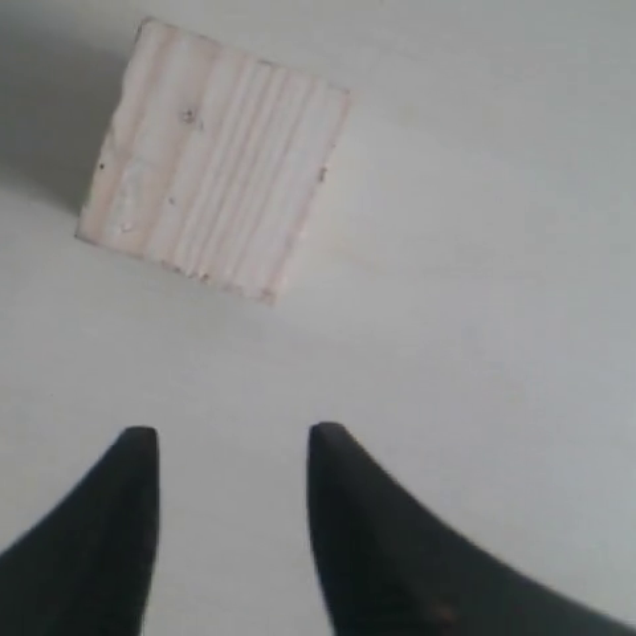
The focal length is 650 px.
The small wood cube at (220, 142) is how far from the camera, in centimeters? Reply in plain English. The scene depth at the small wood cube at (220, 142) is 14 centimeters.
Tell me if the tool tip is pointed at the small wood cube at (220, 142) with no more than 4 centimeters of miss. Yes or no? no
